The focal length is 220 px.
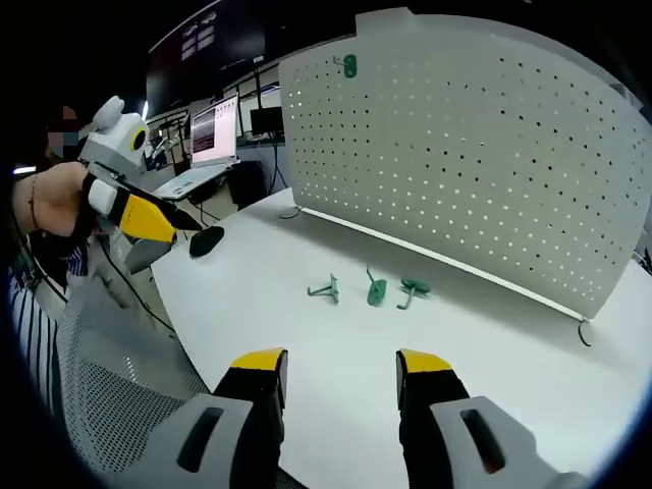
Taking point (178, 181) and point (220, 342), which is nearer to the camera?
point (220, 342)

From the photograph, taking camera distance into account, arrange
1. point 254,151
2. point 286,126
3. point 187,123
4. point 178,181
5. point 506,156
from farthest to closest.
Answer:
point 187,123 > point 254,151 > point 178,181 > point 286,126 > point 506,156

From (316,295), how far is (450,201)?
243 mm

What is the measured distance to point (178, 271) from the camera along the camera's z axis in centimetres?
35.4

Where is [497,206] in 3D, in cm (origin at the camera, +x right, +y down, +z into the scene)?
(22.3, -6.3, 23.9)

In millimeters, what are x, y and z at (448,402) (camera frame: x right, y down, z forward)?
(37, 52, 53)

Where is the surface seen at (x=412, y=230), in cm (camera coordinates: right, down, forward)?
(12.6, -3.5, 35.9)

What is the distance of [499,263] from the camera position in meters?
0.273

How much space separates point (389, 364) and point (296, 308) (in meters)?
0.142

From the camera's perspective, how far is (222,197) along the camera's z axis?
2.980m

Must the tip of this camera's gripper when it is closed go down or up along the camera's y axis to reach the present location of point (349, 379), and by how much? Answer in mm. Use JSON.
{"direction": "down", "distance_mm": 81}

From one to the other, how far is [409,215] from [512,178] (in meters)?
0.185

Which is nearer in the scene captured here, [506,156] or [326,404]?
[326,404]

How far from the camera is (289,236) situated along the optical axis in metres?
0.433

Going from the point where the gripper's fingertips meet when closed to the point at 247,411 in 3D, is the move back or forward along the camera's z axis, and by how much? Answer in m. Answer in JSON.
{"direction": "back", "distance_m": 0.075}

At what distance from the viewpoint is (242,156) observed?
2417 mm

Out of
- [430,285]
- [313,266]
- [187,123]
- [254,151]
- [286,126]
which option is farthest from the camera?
[187,123]

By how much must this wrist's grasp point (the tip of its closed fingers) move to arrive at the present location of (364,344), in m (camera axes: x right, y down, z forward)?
(0.017, 0.054, 0.106)

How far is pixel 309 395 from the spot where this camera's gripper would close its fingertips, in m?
0.118

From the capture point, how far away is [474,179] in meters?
0.246

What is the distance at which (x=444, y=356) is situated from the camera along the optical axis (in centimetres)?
20.8

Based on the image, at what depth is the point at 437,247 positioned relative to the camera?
340 millimetres

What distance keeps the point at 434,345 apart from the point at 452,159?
0.812 ft

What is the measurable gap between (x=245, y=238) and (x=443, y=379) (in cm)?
45.1

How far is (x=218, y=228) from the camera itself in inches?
17.85

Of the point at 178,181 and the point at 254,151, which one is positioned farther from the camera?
the point at 254,151

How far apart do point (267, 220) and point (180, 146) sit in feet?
14.248
